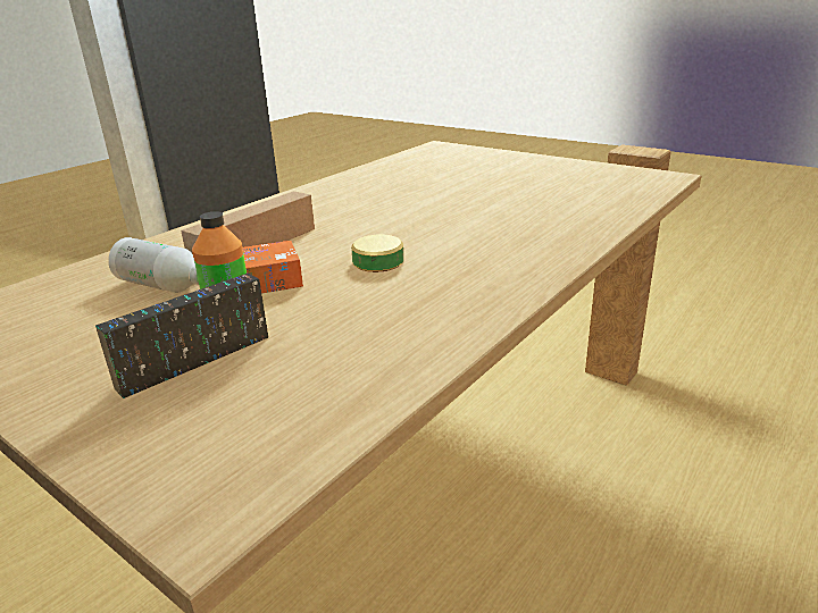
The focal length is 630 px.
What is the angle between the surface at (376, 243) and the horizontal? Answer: 0 degrees
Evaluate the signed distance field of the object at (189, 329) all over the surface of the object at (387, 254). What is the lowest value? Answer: 22.5 centimeters
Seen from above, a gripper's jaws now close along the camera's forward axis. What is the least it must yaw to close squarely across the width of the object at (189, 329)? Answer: 43 degrees
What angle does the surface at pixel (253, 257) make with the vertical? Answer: 90 degrees
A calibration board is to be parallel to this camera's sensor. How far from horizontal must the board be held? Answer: 63 degrees
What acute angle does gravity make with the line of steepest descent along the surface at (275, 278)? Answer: 0 degrees
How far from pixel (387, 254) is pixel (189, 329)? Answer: 35.3 centimeters
